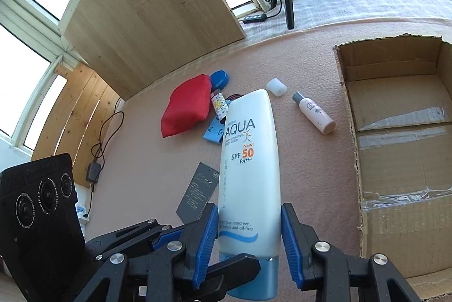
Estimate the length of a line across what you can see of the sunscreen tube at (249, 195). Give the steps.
Actual size ≈ 3.9 cm
Edges: (218, 195), (280, 195)
Apparent size = 280 - 218 = 62 px
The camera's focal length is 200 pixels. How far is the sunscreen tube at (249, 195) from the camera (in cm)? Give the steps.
Depth = focal length * actual size / apparent size = 200 * 3.9 / 62 = 12.6 cm
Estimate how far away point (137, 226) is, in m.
0.135
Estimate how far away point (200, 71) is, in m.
0.425
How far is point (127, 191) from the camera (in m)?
0.399
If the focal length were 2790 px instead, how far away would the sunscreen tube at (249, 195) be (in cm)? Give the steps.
Depth = focal length * actual size / apparent size = 2790 * 3.9 / 62 = 175.5 cm
